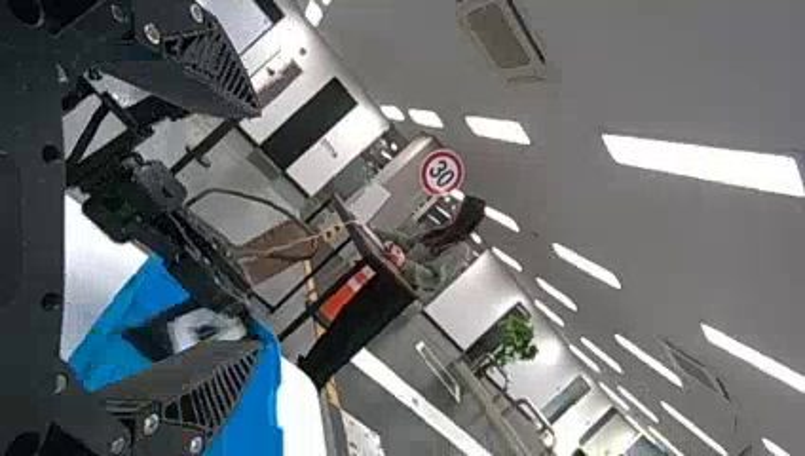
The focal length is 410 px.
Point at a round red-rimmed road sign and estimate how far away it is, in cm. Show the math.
Pixel: (439, 171)
Edges: (420, 182), (461, 161)
Apparent span = √((461 - 420)² + (182 - 161)²) = 46 px
Actual span ≈ 45.6 cm
Depth = focal length · actual span / apparent span = 410 · 45.6 / 46 = 406.4 cm
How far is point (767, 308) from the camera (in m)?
2.974
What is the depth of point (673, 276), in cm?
371.6
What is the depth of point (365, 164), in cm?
813.0
